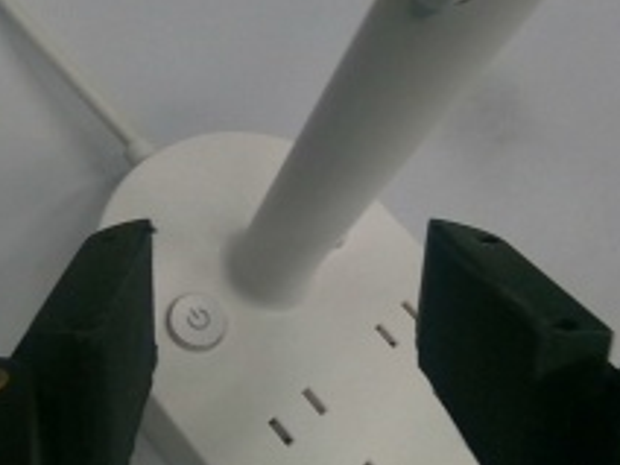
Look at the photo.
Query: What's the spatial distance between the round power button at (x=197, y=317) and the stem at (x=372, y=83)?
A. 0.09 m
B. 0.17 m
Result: A.
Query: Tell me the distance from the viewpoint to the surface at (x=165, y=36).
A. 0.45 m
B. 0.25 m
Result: B.
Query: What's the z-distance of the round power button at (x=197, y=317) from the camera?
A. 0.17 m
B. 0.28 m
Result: A.
